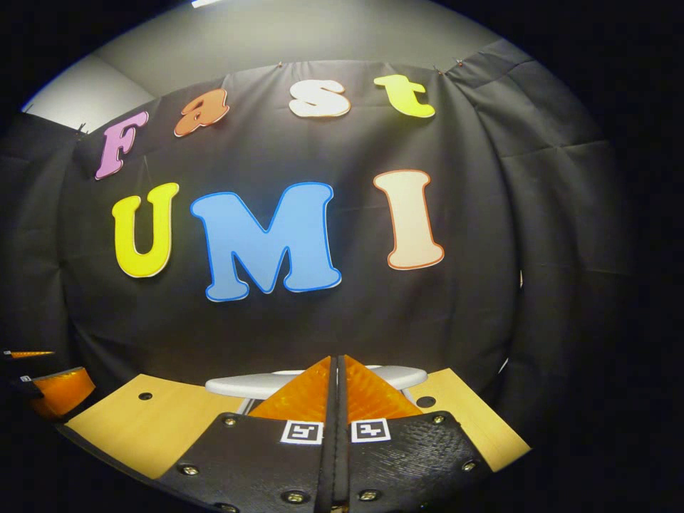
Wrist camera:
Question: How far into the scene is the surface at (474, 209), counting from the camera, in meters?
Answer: 0.611 meters

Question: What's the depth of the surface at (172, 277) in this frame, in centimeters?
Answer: 48.0 centimeters

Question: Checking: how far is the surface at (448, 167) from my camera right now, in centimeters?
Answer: 61.3 centimeters

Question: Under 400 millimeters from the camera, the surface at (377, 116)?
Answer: No

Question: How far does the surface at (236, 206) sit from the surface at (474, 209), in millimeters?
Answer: 678 millimeters

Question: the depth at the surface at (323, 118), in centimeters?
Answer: 56.1 centimeters

